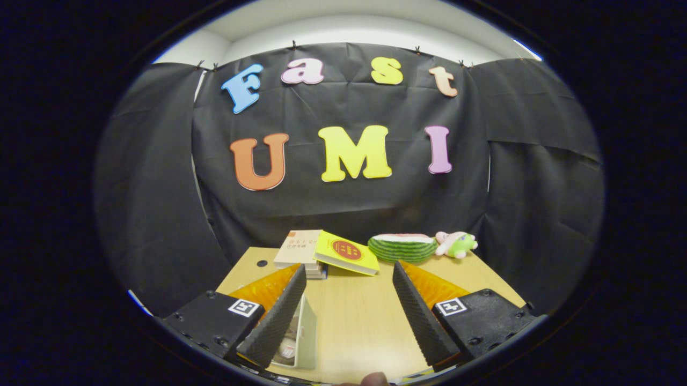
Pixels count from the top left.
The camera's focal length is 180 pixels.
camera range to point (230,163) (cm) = 80.9
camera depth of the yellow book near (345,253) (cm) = 65.4
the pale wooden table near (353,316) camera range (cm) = 43.9
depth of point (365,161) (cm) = 86.3
